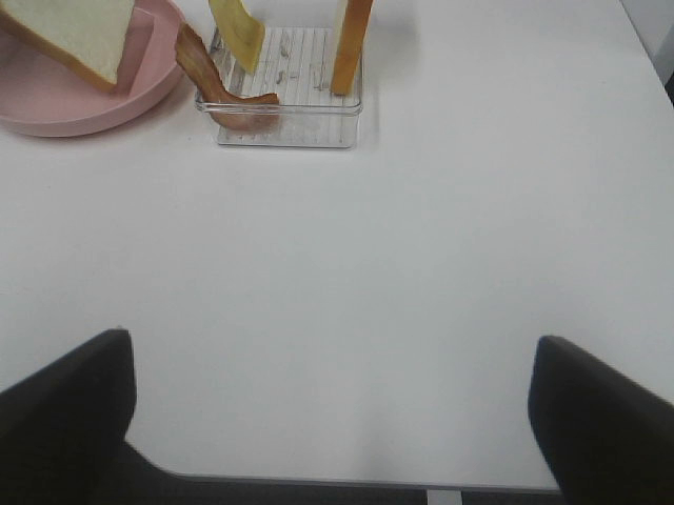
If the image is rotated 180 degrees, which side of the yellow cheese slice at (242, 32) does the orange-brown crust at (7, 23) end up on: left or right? right
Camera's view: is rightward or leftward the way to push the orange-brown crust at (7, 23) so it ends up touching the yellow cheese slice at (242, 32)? rightward
